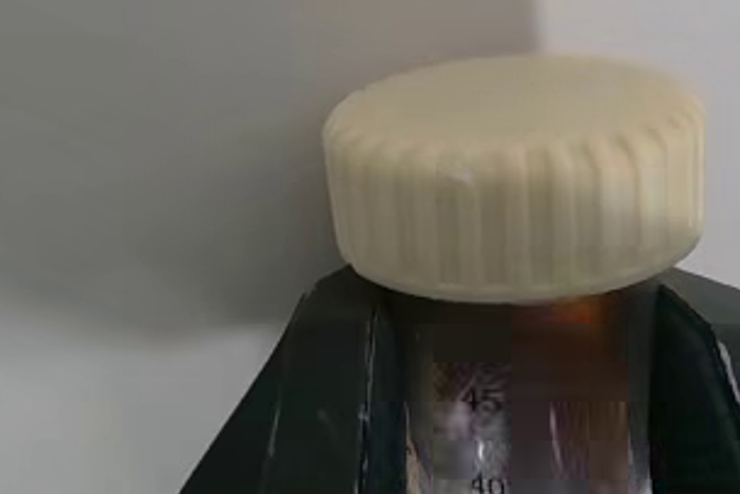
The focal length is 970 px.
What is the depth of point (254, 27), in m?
0.09
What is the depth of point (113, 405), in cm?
9.8
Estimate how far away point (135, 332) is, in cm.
9.6
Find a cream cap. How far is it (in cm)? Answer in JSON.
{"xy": [512, 173], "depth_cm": 7.2}
